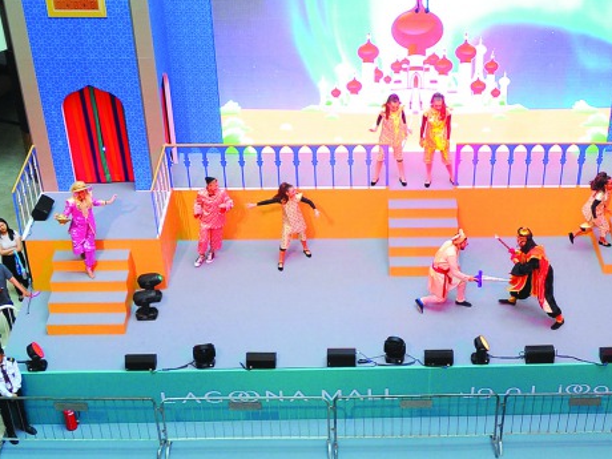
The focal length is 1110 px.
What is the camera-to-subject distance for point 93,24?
16.3 metres

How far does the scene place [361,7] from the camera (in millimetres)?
17316

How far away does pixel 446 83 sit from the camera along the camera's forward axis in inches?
700

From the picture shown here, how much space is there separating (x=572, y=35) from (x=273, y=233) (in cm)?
560

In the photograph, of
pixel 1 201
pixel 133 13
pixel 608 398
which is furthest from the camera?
pixel 1 201

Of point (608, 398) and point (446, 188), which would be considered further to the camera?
point (446, 188)

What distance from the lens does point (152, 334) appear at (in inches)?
603

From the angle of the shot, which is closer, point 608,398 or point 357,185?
point 608,398

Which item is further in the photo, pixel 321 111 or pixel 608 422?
pixel 321 111

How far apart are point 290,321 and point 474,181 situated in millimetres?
3804

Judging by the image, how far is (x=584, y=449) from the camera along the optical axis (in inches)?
529

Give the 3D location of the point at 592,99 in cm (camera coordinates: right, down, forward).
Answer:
(462, -210, 1769)

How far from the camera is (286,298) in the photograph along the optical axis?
15933mm

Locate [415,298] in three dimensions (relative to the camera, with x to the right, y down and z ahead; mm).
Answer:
(1584, 997, 15839)

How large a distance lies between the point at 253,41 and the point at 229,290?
3.98 metres

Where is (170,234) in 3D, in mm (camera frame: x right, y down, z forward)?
(-1988, 98, 16839)

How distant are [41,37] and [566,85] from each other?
7985mm

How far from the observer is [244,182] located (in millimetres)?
17318

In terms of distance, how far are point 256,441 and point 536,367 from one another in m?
3.65

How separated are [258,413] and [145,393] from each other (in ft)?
4.72

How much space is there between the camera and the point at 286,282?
1631cm

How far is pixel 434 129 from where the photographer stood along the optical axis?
54.7ft

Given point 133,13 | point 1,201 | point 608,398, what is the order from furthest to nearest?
1. point 1,201
2. point 133,13
3. point 608,398
